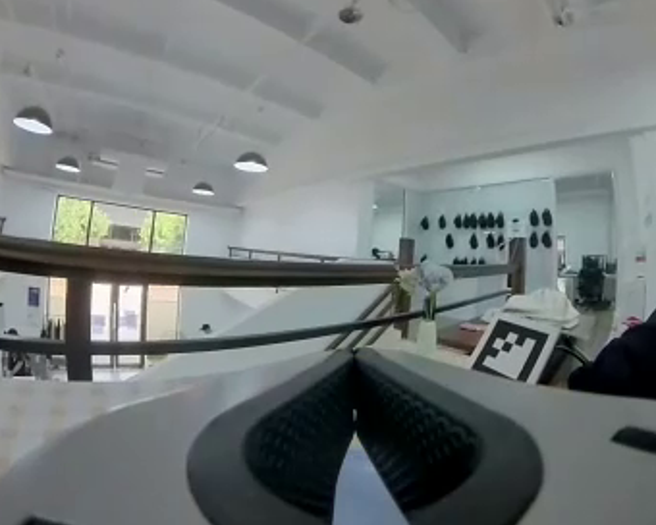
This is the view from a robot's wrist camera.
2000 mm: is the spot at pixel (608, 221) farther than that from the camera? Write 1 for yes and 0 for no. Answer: 1
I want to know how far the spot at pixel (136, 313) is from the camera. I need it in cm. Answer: Close to 736.6 cm.
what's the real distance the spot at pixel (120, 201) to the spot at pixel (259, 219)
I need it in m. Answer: 3.372 m
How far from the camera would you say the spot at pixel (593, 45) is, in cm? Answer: Somewhere near 163.0 cm.
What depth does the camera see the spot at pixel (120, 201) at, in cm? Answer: Its depth is about 603.3 cm.
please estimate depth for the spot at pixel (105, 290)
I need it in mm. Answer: Roughly 6775 mm from the viewpoint.
